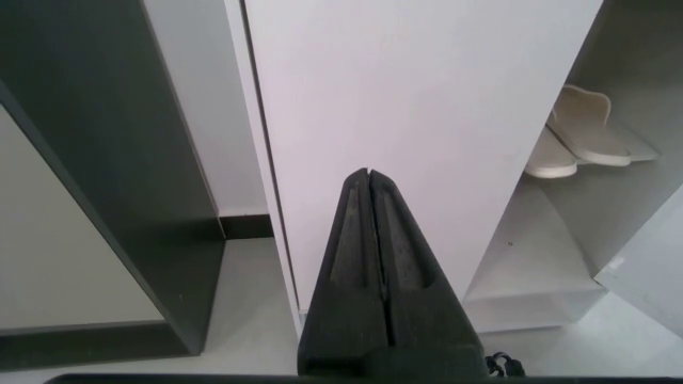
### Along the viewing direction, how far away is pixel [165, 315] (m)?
Roughly 0.463 m from the viewpoint.

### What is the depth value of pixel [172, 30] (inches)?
Depth: 18.2 in.

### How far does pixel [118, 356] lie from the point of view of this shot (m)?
Looks like 0.534 m.

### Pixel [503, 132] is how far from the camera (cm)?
I'd say 28.8 cm.

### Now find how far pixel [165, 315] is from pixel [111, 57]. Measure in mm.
Somewhere around 323 mm.

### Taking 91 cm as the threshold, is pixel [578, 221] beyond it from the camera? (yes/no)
no

